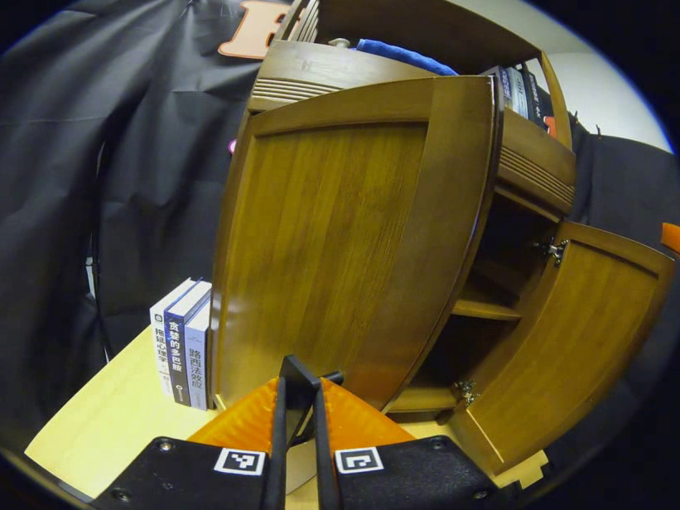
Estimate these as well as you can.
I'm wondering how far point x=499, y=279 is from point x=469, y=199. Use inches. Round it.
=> Approx. 20in.
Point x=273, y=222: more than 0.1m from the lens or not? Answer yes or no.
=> Yes.
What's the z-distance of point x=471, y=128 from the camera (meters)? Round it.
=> Approx. 0.09m.
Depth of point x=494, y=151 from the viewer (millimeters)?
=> Approx. 88mm.
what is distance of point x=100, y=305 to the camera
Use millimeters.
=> Approx. 494mm.
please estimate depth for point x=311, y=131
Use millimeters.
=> Approx. 190mm.
